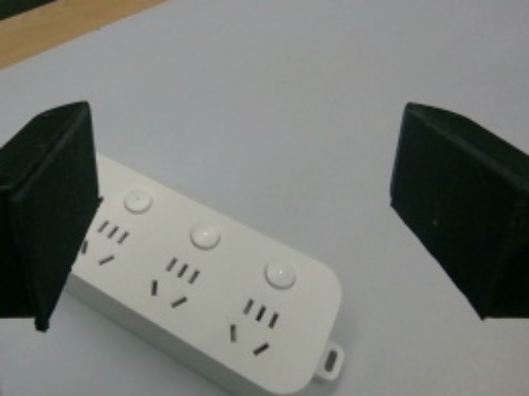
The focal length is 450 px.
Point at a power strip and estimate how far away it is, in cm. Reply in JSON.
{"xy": [195, 280], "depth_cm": 21.3}
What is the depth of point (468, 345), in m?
0.228
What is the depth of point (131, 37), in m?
0.391
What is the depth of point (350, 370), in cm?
21.8
